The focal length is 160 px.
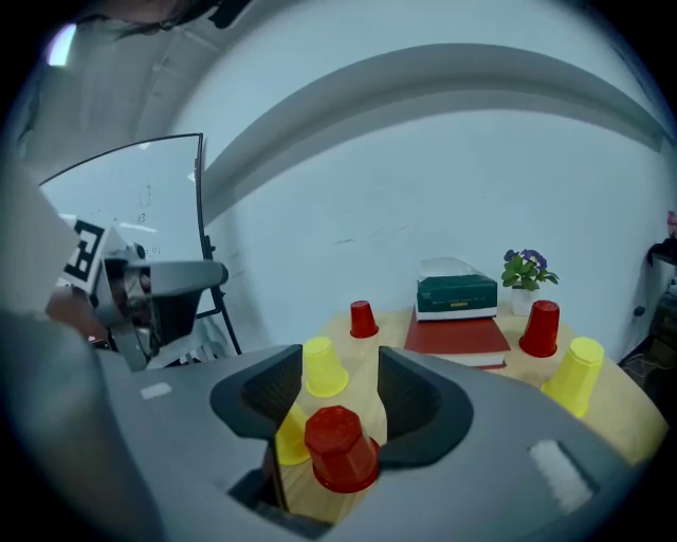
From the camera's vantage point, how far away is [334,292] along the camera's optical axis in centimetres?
56.4

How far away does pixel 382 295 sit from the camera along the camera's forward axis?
1.648 feet

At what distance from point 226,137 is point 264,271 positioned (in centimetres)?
61.1

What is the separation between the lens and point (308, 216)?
0.559 m

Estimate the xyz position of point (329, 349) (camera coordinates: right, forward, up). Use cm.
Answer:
(-1.9, 22.1, -12.1)

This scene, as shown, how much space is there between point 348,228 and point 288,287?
348 mm

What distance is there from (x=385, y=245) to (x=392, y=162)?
259mm

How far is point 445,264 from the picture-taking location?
0.985 ft

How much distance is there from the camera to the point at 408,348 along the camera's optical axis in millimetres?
237

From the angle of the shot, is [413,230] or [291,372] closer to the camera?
[291,372]

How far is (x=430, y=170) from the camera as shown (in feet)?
1.286

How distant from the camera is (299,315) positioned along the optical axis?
2.109ft

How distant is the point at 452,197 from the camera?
0.383m

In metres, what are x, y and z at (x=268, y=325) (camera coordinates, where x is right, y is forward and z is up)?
(-0.370, 0.733, -0.286)

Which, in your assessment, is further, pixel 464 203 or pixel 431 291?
pixel 464 203

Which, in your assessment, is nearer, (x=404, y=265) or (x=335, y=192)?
(x=404, y=265)

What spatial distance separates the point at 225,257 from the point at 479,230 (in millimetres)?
1138
